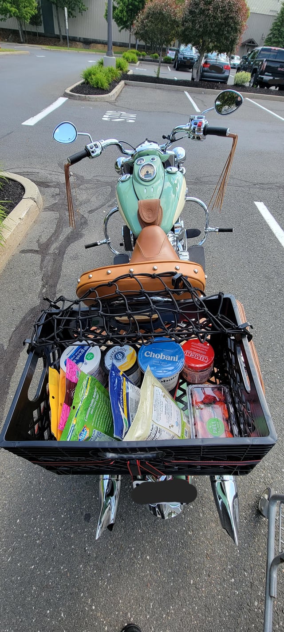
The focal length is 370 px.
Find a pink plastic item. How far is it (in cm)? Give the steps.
Pixel: (69, 391)
Edges: (62, 430), (74, 362)
Apparent span = √((74 − 62)² + (430 − 362)²) = 69 px
True span ≈ 13.7 cm
Depth = focal length × true span / apparent span = 370 × 13.7 / 69 = 73.5 cm
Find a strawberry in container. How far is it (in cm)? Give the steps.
Pixel: (211, 411)
Edges: (197, 385), (225, 437)
Apparent span = √((225 − 197)² + (437 − 385)²) = 59 px
True span ≈ 12.7 cm
Depth = focal length × true span / apparent span = 370 × 12.7 / 59 = 79.6 cm
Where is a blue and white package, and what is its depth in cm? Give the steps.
Pixel: (122, 401)
Edges: (113, 362), (122, 438)
Apparent span = √((122 − 113)² + (438 − 362)²) = 77 px
True span ≈ 15.0 cm
Depth = focal length × true span / apparent span = 370 × 15.0 / 77 = 72.1 cm
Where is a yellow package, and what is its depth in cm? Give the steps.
Pixel: (53, 398)
Edges: (53, 368), (56, 438)
Apparent span = √((56 − 53)² + (438 − 368)²) = 70 px
True span ≈ 13.4 cm
Depth = focal length × true span / apparent span = 370 × 13.4 / 70 = 70.8 cm
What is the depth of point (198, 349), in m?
0.876
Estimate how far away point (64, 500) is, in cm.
94.8
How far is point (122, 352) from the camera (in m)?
0.841
